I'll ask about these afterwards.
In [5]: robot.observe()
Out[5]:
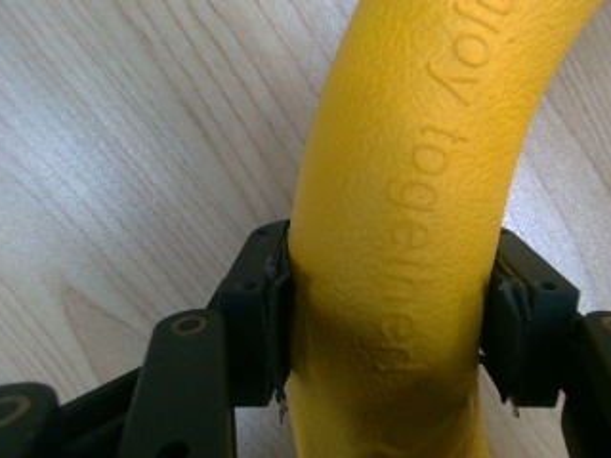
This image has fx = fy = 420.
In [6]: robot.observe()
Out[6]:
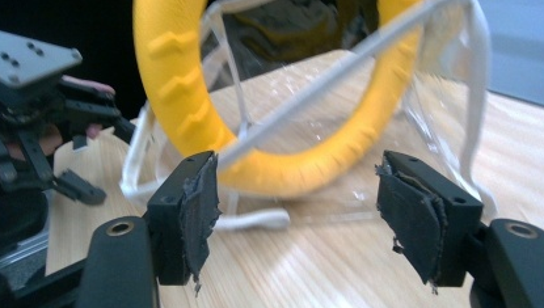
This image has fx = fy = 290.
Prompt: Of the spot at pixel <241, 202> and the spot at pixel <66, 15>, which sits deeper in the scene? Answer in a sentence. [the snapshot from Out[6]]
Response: Checking the spot at pixel <241, 202> against the spot at pixel <66, 15>, the farther from the camera turns out to be the spot at pixel <66, 15>.

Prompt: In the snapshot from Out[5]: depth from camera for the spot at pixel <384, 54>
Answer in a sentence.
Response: The picture puts the spot at pixel <384, 54> at a depth of 61 millimetres.

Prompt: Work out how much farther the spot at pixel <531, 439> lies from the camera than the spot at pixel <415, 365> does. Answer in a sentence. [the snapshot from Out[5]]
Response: Along the depth axis, the spot at pixel <531, 439> lies beyond the spot at pixel <415, 365> by 44 millimetres.

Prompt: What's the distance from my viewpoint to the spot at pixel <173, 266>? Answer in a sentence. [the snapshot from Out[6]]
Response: The picture puts the spot at pixel <173, 266> at a depth of 72 millimetres.

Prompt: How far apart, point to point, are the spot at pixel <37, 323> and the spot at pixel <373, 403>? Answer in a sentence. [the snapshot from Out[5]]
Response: The distance of the spot at pixel <37, 323> from the spot at pixel <373, 403> is about 98 millimetres.

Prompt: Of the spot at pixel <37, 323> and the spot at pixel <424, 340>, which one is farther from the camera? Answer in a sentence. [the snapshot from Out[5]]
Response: Comparing the spot at pixel <424, 340> with the spot at pixel <37, 323>, the object at greater depth is the spot at pixel <37, 323>.

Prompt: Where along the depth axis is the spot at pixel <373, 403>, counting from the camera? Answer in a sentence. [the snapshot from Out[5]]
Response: The distance between the camera and the spot at pixel <373, 403> comes out to 69 millimetres.

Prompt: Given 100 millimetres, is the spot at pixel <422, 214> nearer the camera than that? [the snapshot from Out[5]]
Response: Yes

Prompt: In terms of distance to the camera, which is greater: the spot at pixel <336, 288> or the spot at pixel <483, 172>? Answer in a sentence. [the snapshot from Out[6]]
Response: Ranking the spot at pixel <336, 288> and the spot at pixel <483, 172> by depth, the farther comes out as the spot at pixel <483, 172>.

